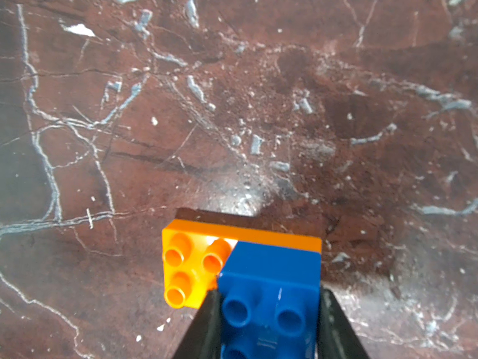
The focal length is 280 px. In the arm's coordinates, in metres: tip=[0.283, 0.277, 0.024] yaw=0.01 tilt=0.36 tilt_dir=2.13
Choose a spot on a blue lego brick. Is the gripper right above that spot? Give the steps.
Blue lego brick: pixel (270, 276)
Where the gripper would land: (269, 303)
Error right in the picture: about 0.001 m
Error up in the picture: about 0.012 m
Picture right, in the arm's axes = (cos(yaw), sin(yaw)) = (cos(0.01), sin(0.01)) = (1.000, 0.010)
Picture up, in the arm's axes = (-sin(yaw), cos(yaw)) = (-0.010, 1.000)
Move = error right * picture right + error up * picture up = 0.001 * (1.000, 0.010) + 0.012 * (-0.010, 1.000) = (0.001, 0.012) m
Goal = tip + move = (0.283, 0.277) + (0.001, 0.012) = (0.284, 0.289) m
Length of the move = sqrt(0.001^2 + 0.012^2) = 0.012 m
Lined up (within 0.02 m)? 0.012 < 0.02, so yes
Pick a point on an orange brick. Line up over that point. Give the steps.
Orange brick: pixel (197, 245)
Where the gripper would land: (269, 303)
Error right in the picture: about -0.033 m
Error up in the picture: about 0.008 m
Picture right, in the arm's axes = (cos(yaw), sin(yaw)) = (cos(0.01), sin(0.01)) = (1.000, 0.010)
Picture up, in the arm's axes = (-sin(yaw), cos(yaw)) = (-0.010, 1.000)
Move = error right * picture right + error up * picture up = -0.033 * (1.000, 0.010) + 0.008 * (-0.010, 1.000) = (-0.033, 0.008) m
Goal = tip + move = (0.283, 0.277) + (-0.033, 0.008) = (0.250, 0.285) m
Length of the move = sqrt((-0.033)^2 + 0.008^2) = 0.034 m
Lined up already (within 0.02 m)? 0.034 >= 0.02, so no
